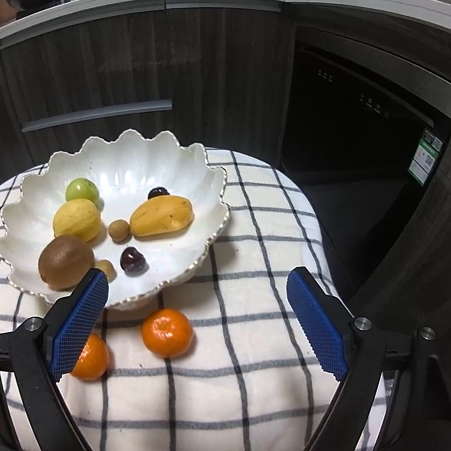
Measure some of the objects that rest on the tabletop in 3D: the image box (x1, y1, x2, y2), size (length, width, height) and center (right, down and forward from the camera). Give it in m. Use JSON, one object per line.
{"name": "orange tangerine", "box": [141, 308, 193, 358], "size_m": [0.042, 0.042, 0.033], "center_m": [-0.049, 0.101, 0.214]}

